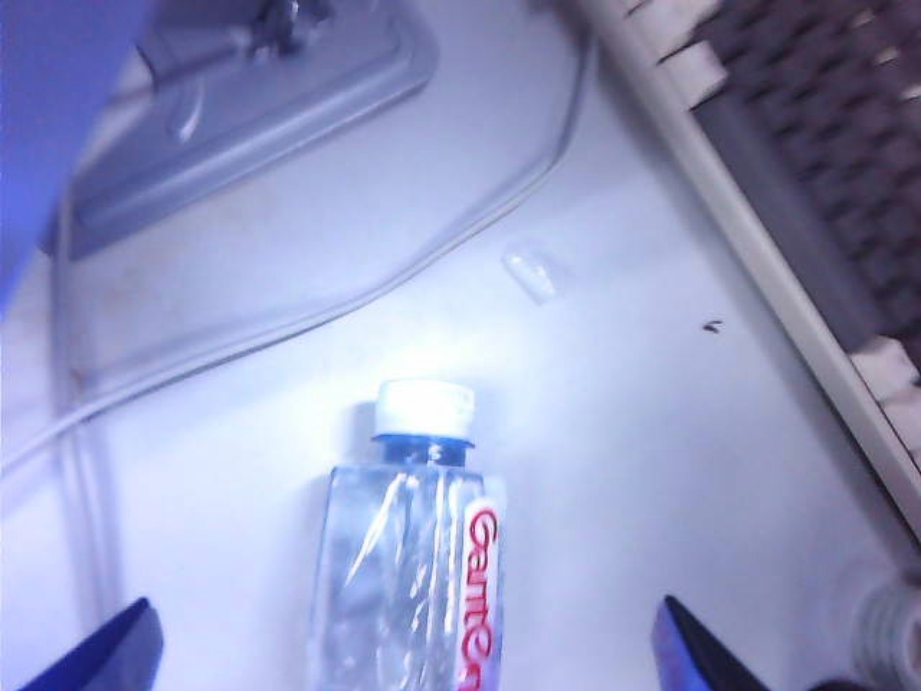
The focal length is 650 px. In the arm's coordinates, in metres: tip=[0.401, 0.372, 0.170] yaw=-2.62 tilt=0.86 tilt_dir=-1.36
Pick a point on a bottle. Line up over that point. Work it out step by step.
Bottle: at (410, 562)
Going straight down, the gripper lands at: (326, 555)
Gap right in the picture ≈ 0.021 m
Gap up in the picture ≈ -0.001 m
Picture right, in the arm's axes = (cos(yaw), sin(yaw)) = (cos(-2.62), sin(-2.62)) = (-0.867, -0.498)
Picture up, in the arm's axes = (-sin(yaw), cos(yaw)) = (0.498, -0.867)
Move = gap right × picture right + gap up × picture up = 0.021 × (-0.867, -0.498) + (-0.001) × (0.498, -0.867) = (-0.019, -0.010) m
New position = tip + move = (0.401, 0.372) + (-0.019, -0.010) = (0.382, 0.362) m
Distance to move = √((-0.019)² + (-0.010)²) = 0.021 m
Lined up before moving (within 0.02 m)? 0.021 ≥ 0.02, so no
